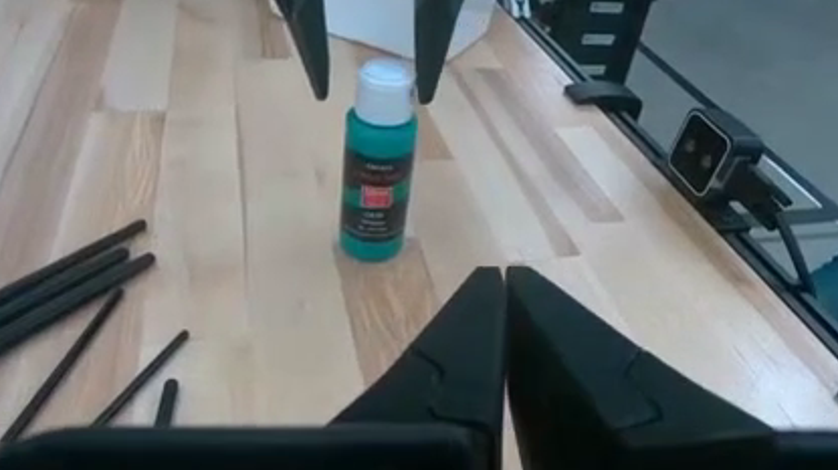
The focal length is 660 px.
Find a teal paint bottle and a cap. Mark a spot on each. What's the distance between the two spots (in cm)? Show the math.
Teal paint bottle: at (380, 140), depth ≈ 29.4 cm
Cap: at (384, 85), depth ≈ 28.5 cm
Offset in the image plane ≈ 2.3 cm
Depth offset = 29.4 - 28.5 = 0.9 cm
Total distance = √(offset in the image plane² + depth offset²) = √(2.3² + 0.9²) = 2.5 cm
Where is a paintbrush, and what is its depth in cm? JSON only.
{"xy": [13, 291], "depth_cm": 28.1}
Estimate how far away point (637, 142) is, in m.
0.48
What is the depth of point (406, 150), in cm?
30.2
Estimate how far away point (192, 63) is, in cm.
49.0
